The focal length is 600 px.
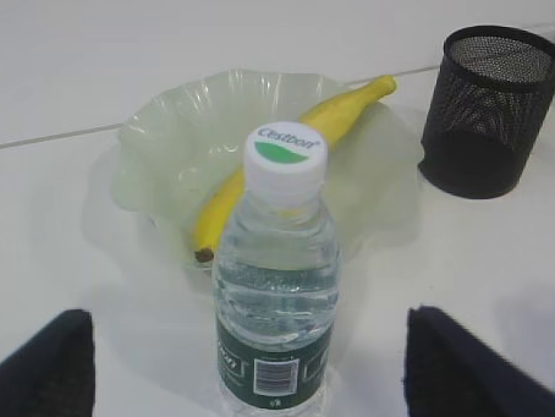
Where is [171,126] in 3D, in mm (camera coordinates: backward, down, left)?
(-455, -63, 81)

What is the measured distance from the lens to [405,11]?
69.4 cm

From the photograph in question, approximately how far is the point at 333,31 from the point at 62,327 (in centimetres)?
59.9

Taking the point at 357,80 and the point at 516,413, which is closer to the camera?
the point at 516,413

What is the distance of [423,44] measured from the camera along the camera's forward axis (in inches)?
25.23

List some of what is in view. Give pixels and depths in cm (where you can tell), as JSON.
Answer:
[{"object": "light green ruffled plate", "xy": [153, 138], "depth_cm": 44.1}, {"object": "banana", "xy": [224, 207]}, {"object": "water bottle", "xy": [275, 322]}]

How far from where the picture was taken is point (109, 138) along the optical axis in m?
0.506

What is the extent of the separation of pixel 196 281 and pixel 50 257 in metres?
0.104

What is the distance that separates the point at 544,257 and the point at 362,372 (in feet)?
0.542

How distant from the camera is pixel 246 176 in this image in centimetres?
23.1

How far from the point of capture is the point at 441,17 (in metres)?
0.684

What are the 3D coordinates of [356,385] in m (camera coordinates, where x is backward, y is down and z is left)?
(-0.354, 0.102, -0.045)

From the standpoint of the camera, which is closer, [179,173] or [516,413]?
[516,413]

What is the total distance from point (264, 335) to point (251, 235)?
0.051 metres

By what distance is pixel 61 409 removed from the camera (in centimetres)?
9.9

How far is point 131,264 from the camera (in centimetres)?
40.9

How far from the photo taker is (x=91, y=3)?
0.685 metres

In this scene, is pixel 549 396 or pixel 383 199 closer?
pixel 549 396
